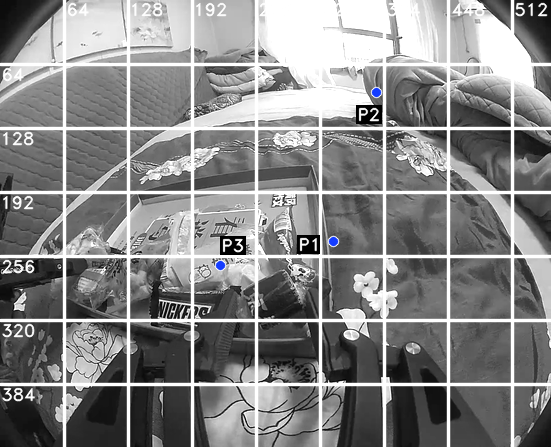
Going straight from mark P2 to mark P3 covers 73.3 cm.
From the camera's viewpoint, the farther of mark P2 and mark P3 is mark P2.
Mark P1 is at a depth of 19.7 cm.
